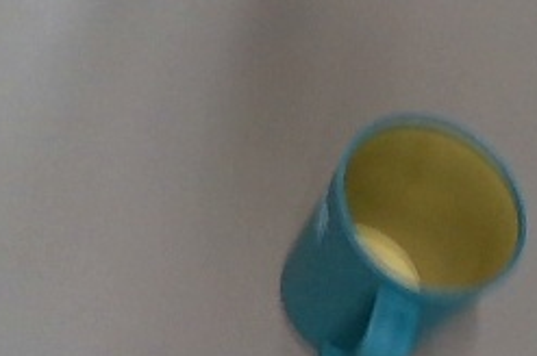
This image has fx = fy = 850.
**What's the end-to-end length of the cup? I need it in cm. No need to be exact.**
12

**How wide do my fingers need to spread to hold the cup? I need it in cm. No need to be exact.**
7

**Find the depth of the cup. I need it in cm. No need to be exact.**
41

